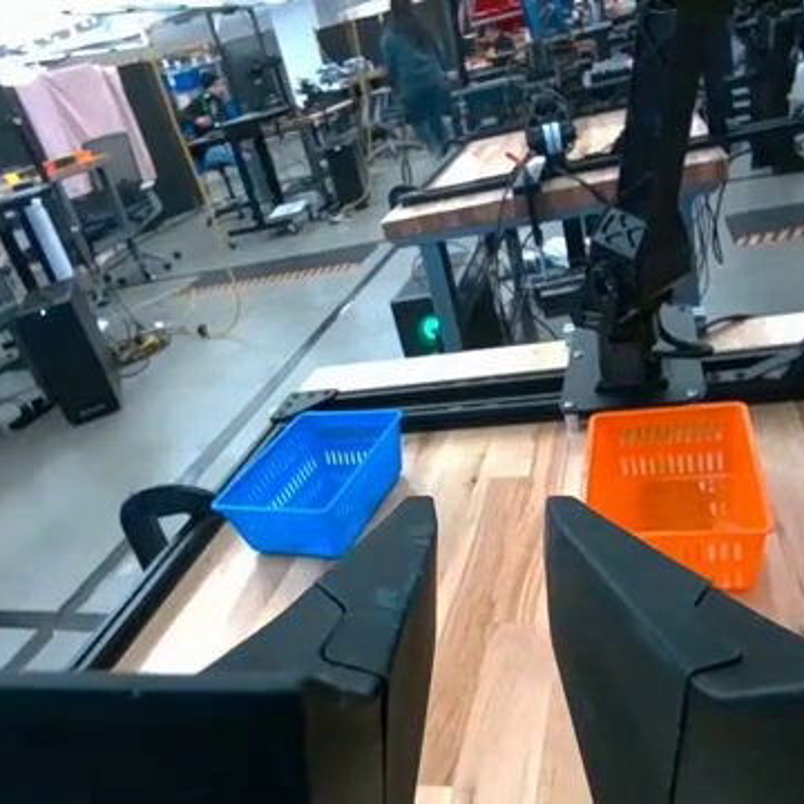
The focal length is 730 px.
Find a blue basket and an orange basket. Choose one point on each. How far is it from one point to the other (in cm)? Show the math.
Blue basket: pixel (284, 512), depth ≈ 55.1 cm
Orange basket: pixel (673, 456), depth ≈ 55.4 cm
Gap in the image plane ≈ 30.0 cm
Depth gap = 55.4 - 55.1 = 0.3 cm
Total distance = √(gap in the image plane² + depth gap²) = √(30.0² + 0.3²) = 30.0 cm
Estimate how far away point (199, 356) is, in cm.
382.8
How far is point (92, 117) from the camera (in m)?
4.784
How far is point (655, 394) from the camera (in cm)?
63.7
